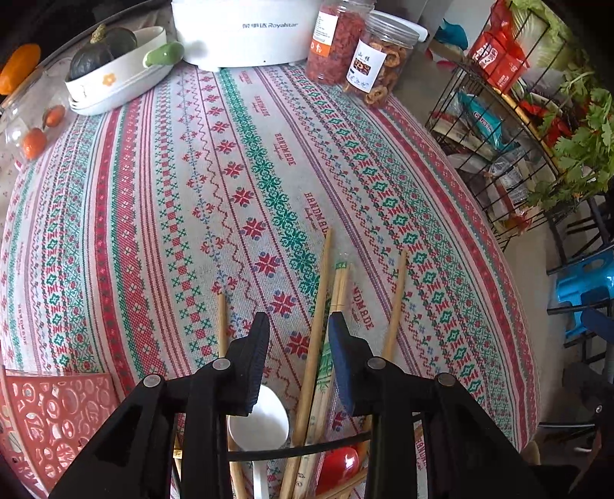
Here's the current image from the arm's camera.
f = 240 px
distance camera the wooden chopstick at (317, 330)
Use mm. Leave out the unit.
143

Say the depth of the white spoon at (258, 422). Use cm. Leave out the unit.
11.3

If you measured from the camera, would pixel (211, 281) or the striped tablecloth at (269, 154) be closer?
pixel (211, 281)

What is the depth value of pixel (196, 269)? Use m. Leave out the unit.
0.148

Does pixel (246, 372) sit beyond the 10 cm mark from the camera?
no

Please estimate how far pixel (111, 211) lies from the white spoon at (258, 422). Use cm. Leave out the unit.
19.4

